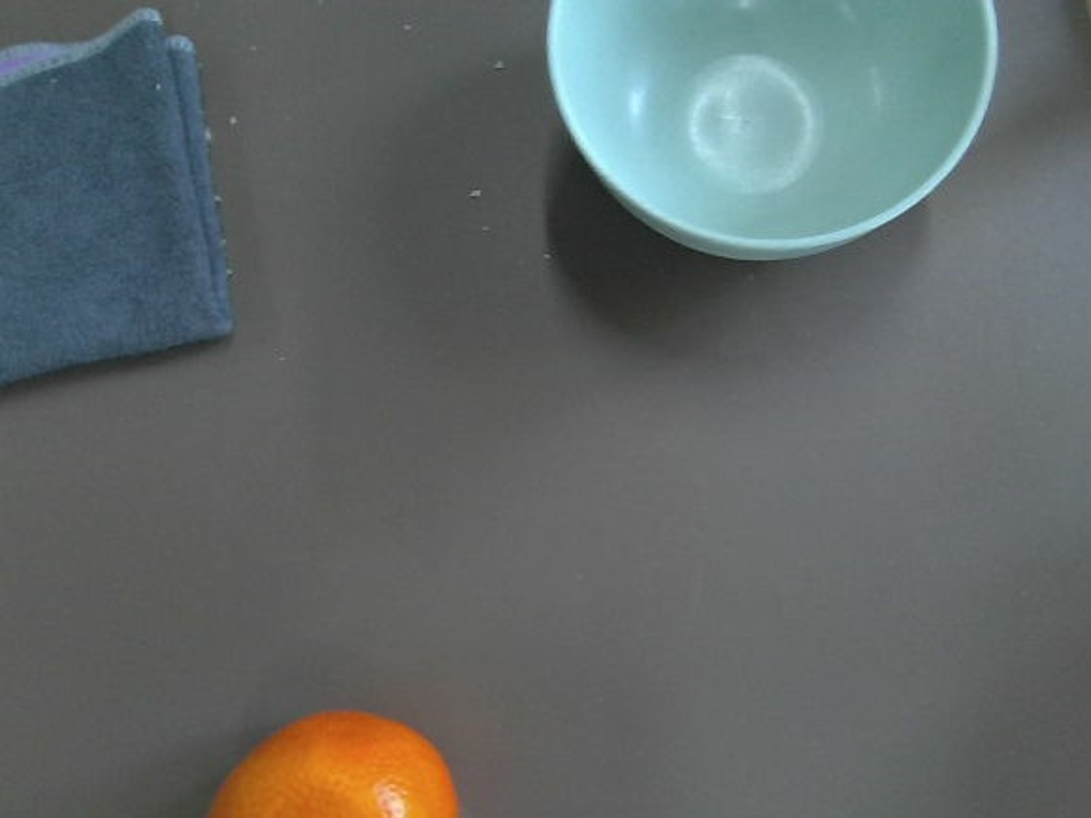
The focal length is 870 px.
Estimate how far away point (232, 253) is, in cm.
32.1
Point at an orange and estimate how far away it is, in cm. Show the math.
Pixel: (336, 811)
Edge pixels: (211, 808), (456, 808)
Size in pixels = 456 - 211 = 245 px
True size ≈ 7.0 cm
Depth = focal length · true size / size in pixels = 870 · 7.0 / 245 = 24.9 cm
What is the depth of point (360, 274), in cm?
31.8
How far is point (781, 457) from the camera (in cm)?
30.3
